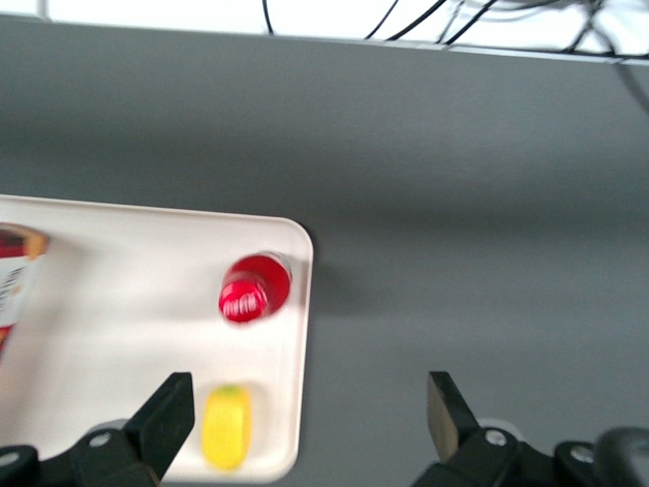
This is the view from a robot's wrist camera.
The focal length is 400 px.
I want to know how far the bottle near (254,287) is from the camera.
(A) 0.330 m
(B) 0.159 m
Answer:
A
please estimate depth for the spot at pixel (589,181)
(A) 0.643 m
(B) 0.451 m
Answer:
B
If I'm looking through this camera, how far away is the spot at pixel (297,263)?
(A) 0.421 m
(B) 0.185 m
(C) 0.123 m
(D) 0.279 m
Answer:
A
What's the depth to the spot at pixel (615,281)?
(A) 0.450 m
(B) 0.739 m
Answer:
A
